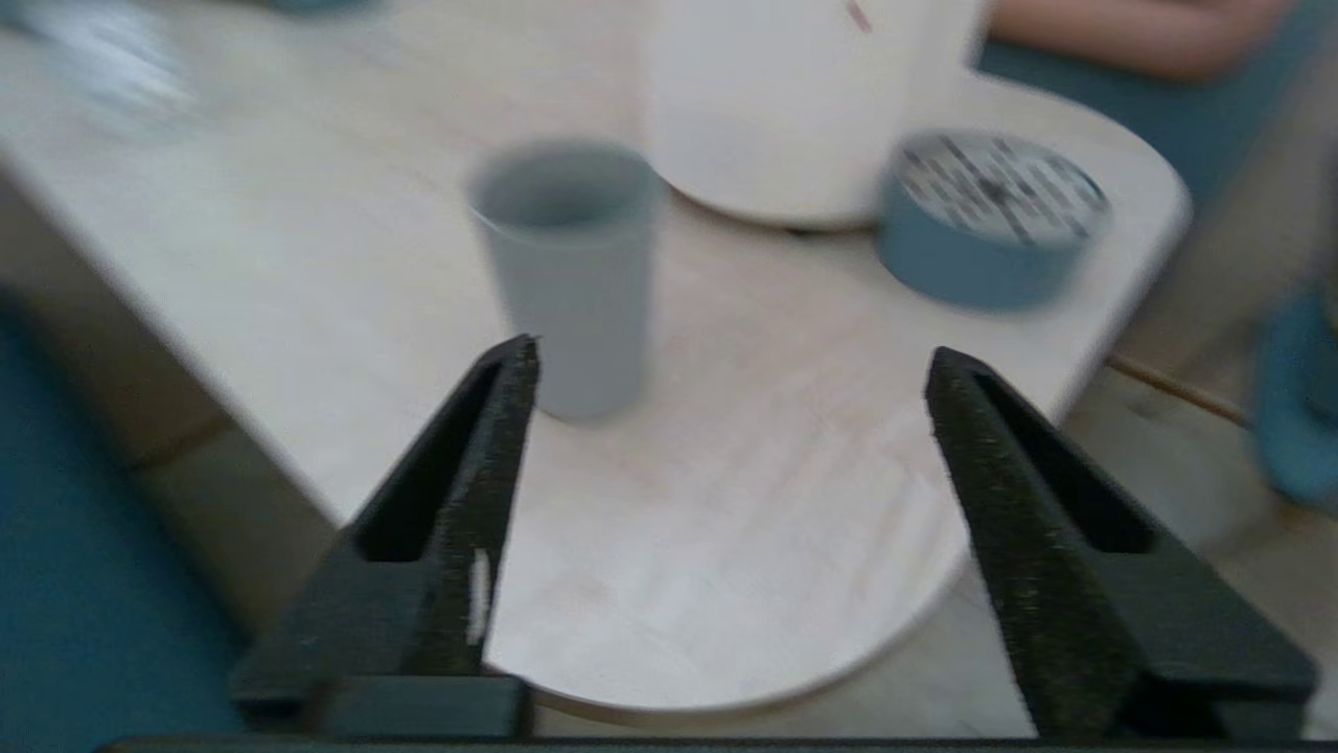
To grasp the cup, what opening width is needed? I need it in inches. Return JSON. -> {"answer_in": 3.0}
how long is the cup
I need it in inches. Return JSON. -> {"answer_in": 5.4}
